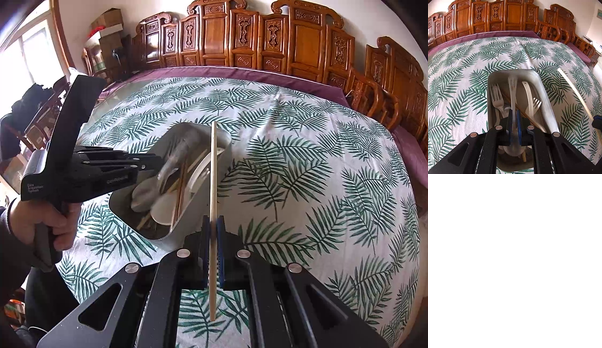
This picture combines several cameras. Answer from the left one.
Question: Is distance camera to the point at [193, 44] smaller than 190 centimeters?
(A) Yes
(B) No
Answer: A

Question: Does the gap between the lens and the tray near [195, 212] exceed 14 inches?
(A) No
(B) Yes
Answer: A

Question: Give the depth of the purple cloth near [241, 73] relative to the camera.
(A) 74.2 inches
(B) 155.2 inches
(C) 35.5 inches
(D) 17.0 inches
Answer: C

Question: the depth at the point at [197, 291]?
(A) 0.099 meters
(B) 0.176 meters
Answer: B

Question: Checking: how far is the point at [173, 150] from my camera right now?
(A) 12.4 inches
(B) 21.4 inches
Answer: A

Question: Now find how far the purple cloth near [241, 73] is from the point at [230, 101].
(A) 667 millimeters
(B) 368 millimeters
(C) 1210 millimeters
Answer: A

